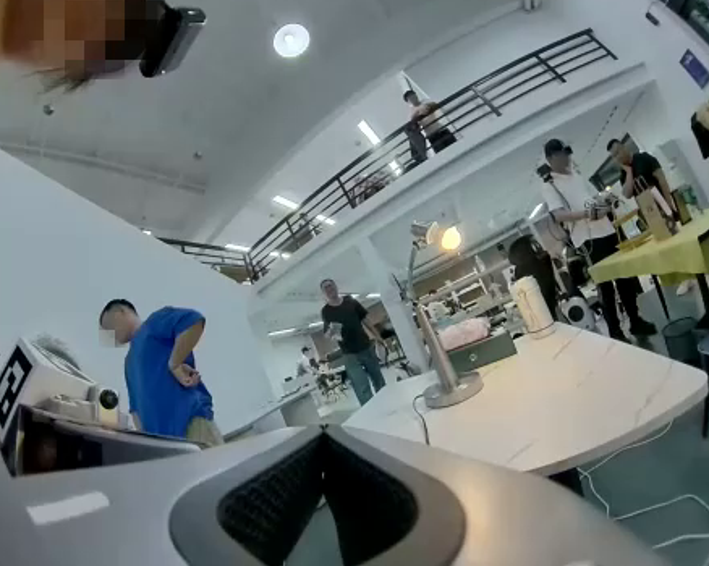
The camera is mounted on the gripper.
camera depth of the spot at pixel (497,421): 332 mm
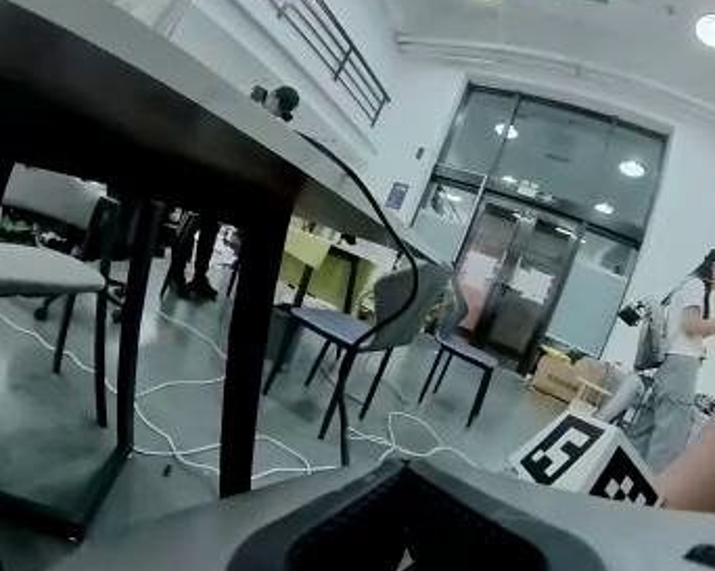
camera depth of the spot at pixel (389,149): 5237 mm
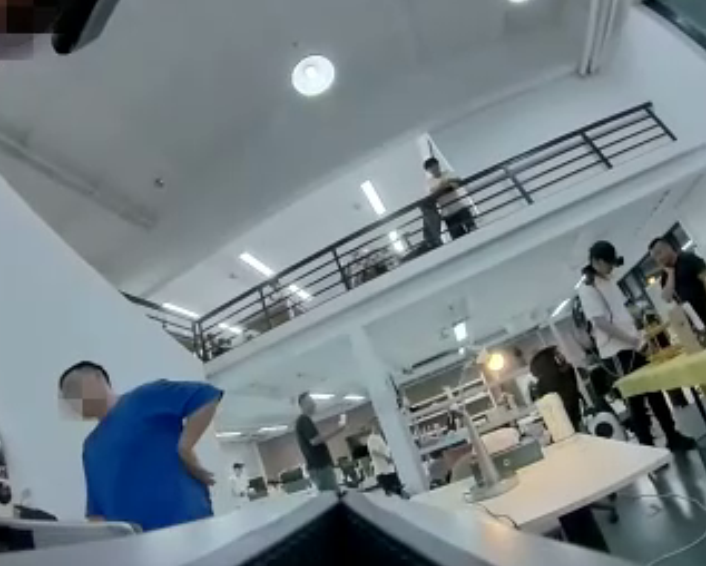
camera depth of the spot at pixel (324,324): 4206 mm
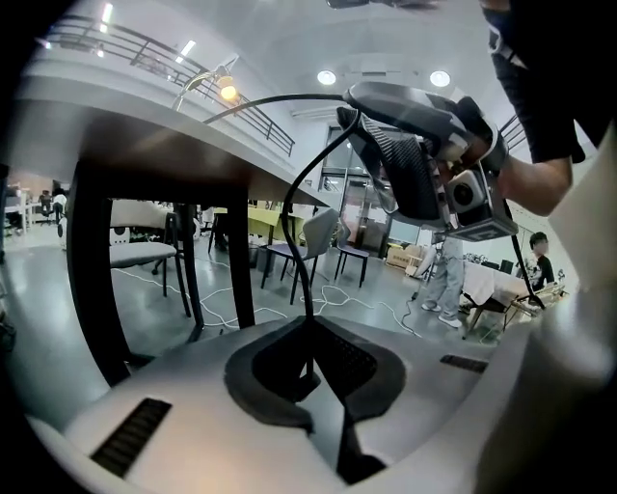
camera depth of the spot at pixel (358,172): 4340 mm
